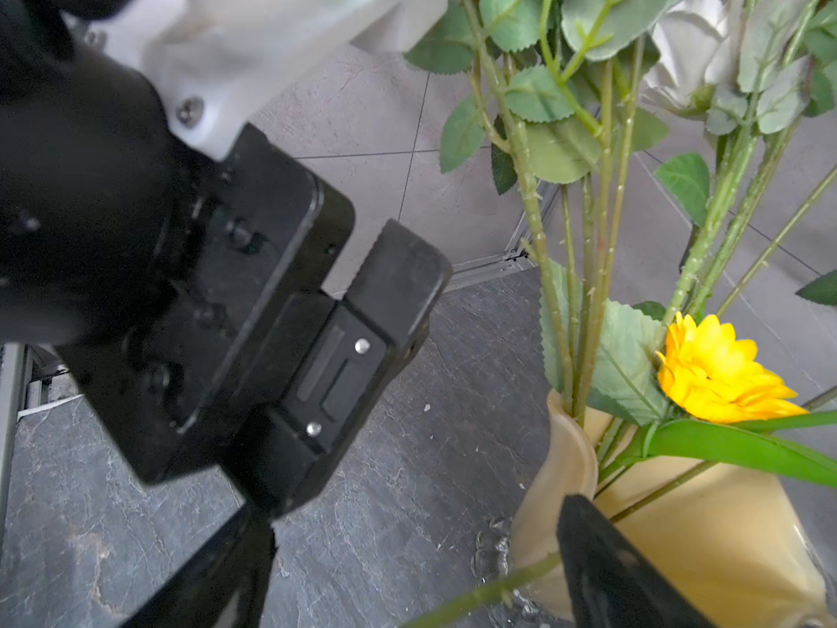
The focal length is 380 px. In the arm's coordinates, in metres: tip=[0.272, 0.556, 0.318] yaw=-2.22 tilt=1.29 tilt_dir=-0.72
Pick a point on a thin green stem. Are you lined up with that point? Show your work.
Thin green stem: at (487, 593)
Going straight down, the gripper lands: below the image
Gap right in the image ≈ 0.128 m
Gap up in the image ≈ 0.042 m
Image right, in the arm's axes = (cos(yaw), sin(yaw)) = (cos(-2.22), sin(-2.22)) = (-0.605, -0.797)
Image up, in the arm's axes = (-sin(yaw), cos(yaw)) = (0.797, -0.605)
Move = gap right · image right + gap up · image up = 0.128 · (-0.605, -0.797) + 0.042 · (0.797, -0.605) = (-0.044, -0.127) m
Goal = tip + move = (0.272, 0.556) + (-0.044, -0.127) = (0.228, 0.429) m
Length of the move = √((-0.044)² + (-0.127)²) = 0.134 m
Lined up (within 0.02 m)? 0.134 ≥ 0.02, so no
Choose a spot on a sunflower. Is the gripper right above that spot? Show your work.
Sunflower: at (721, 378)
Going straight down, the gripper lands: below the image
Gap right in the image ≈ 0.162 m
Gap up in the image ≈ 0.080 m
Image right, in the arm's axes = (cos(yaw), sin(yaw)) = (cos(-2.22), sin(-2.22)) = (-0.605, -0.797)
Image up, in the arm's axes = (-sin(yaw), cos(yaw)) = (0.797, -0.605)
Move = gap right · image right + gap up · image up = 0.162 · (-0.605, -0.797) + 0.080 · (0.797, -0.605) = (-0.034, -0.178) m
Goal = tip + move = (0.272, 0.556) + (-0.034, -0.178) = (0.238, 0.378) m
Length of the move = √((-0.034)² + (-0.178)²) = 0.181 m
Lined up (within 0.02 m)? 0.181 ≥ 0.02, so no
